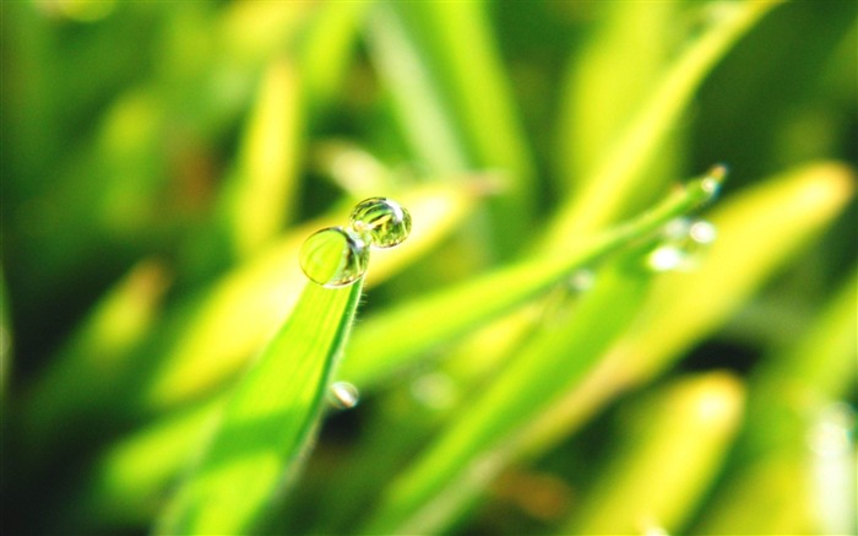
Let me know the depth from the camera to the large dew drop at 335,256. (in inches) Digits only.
1.7
